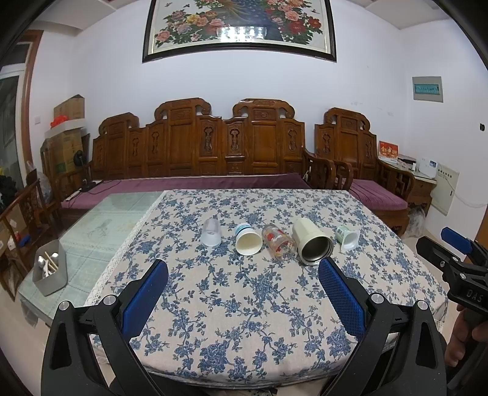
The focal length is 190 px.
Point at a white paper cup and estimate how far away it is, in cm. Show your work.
Location: (248, 239)
Edges: (235, 239), (262, 239)
Size in the image = 262 - 235 = 27 px
True size ~ 7.1 cm
Distance from the camera = focal length * true size / size in the image = 190 * 7.1 / 27 = 50.0 cm
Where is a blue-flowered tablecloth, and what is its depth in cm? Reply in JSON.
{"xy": [244, 304], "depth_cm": 35.5}
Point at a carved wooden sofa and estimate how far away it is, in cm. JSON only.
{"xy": [213, 146], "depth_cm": 151.1}
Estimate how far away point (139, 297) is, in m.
0.074
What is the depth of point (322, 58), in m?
1.216
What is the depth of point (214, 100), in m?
1.423
